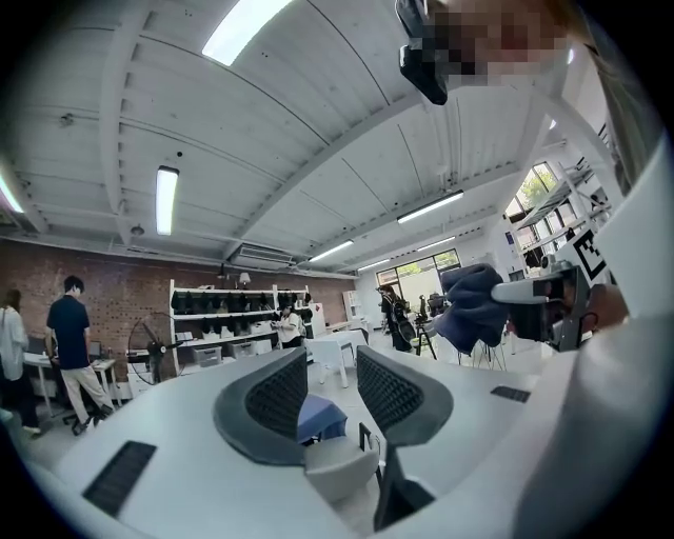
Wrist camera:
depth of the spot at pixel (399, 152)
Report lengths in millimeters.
It's 1636mm away.
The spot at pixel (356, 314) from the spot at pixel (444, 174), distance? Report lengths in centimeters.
About 462.4cm, straight-line.
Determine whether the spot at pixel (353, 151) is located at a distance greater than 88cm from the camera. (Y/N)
Y
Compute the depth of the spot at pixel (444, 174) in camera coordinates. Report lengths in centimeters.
Depth: 203.0cm.
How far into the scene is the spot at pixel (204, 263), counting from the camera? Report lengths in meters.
Roughly 2.748m from the viewpoint.
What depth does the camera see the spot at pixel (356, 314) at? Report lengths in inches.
It's about 210.3in away.
